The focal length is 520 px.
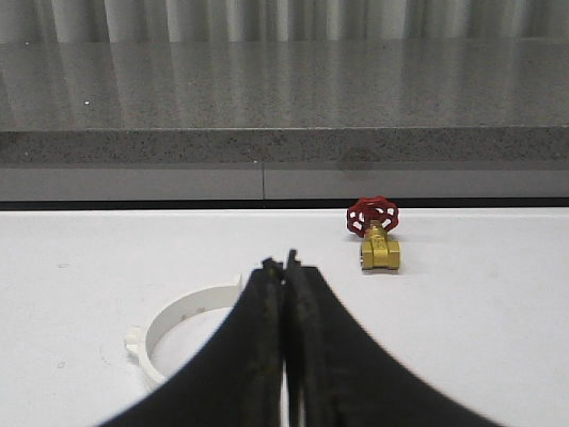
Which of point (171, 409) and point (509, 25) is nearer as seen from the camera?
point (171, 409)

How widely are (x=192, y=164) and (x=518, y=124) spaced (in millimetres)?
352

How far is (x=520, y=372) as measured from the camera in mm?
370

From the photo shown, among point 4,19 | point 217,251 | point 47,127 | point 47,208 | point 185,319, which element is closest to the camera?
point 185,319

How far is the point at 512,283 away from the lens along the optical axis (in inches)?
18.23

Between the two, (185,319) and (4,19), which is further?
(4,19)

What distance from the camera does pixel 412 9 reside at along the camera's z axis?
1100mm

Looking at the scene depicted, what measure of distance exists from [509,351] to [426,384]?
1.156 ft

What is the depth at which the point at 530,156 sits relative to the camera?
55.5cm

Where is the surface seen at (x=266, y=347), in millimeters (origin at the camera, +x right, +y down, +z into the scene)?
(-3, 22, 88)

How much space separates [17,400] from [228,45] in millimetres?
894

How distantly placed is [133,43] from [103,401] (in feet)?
3.119

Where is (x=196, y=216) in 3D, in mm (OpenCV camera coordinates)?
(-99, 3, 593)

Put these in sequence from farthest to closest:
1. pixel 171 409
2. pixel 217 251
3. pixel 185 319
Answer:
pixel 217 251, pixel 185 319, pixel 171 409

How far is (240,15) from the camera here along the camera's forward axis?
3.616ft

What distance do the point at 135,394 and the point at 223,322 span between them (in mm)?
296

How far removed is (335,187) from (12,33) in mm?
879

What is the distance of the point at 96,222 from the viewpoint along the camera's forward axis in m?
0.586

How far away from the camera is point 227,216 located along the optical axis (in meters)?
0.591

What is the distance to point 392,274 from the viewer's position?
478mm

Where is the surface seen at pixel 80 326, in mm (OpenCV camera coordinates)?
(-163, 90, 427)

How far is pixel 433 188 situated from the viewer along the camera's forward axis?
59.6cm

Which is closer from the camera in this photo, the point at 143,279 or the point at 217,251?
the point at 143,279
